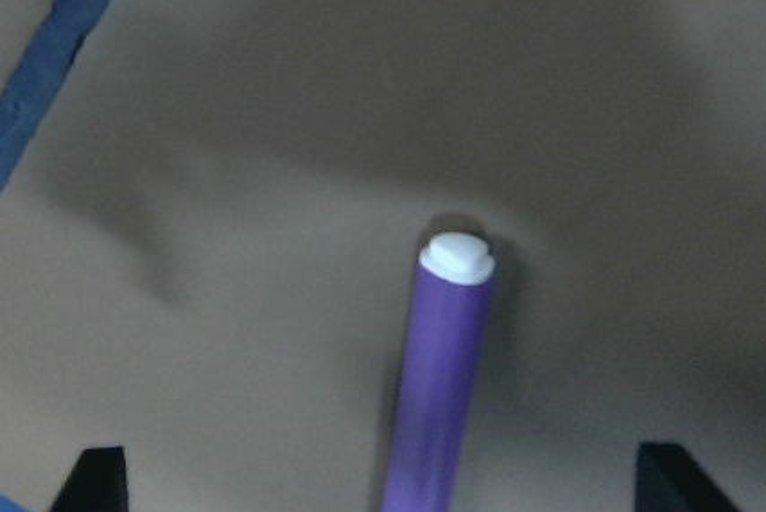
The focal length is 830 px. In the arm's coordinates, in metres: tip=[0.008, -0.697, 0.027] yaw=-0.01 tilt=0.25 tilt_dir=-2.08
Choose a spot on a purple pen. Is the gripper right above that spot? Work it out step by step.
Purple pen: pixel (456, 266)
Where the gripper would land: (390, 373)
Error right in the image ≈ 0.013 m
Error up in the image ≈ 0.030 m
Image right, in the arm's axes = (cos(yaw), sin(yaw)) = (cos(-0.01), sin(-0.01)) = (1.000, -0.010)
Image up, in the arm's axes = (-sin(yaw), cos(yaw)) = (0.010, 1.000)
Move = error right · image right + error up · image up = 0.013 · (1.000, -0.010) + 0.030 · (0.010, 1.000) = (0.013, 0.030) m
New position = tip + move = (0.008, -0.697) + (0.013, 0.030) = (0.021, -0.667) m
Distance to move = √(0.013² + 0.030²) = 0.033 m
Lined up (within 0.02 m)? 0.033 ≥ 0.02, so no
